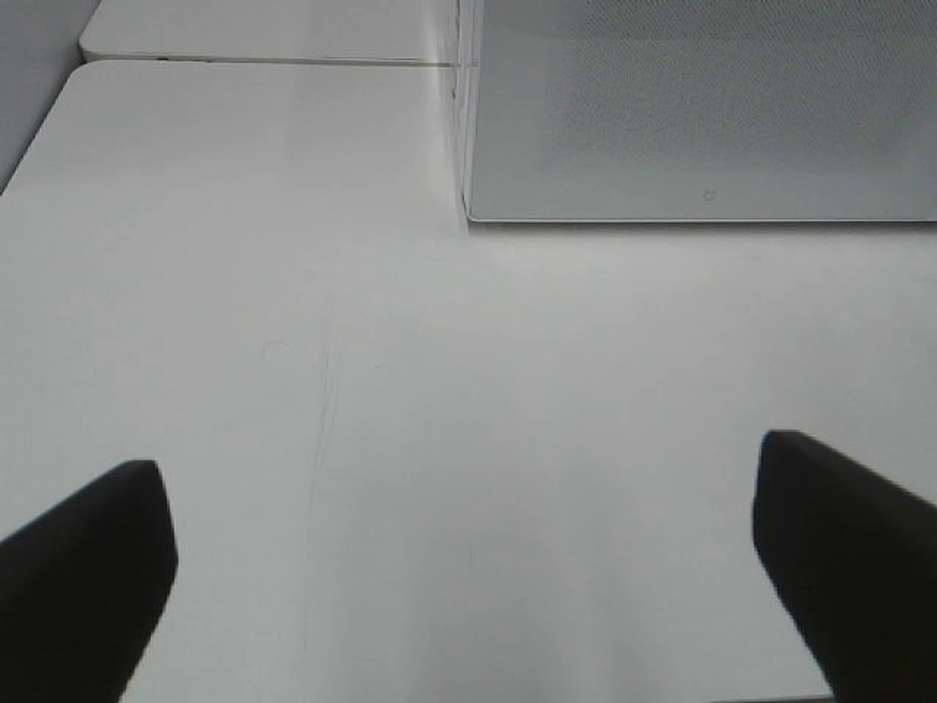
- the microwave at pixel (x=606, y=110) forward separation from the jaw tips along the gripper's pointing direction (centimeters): 37.9
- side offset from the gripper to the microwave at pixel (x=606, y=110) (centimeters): 9.6 right
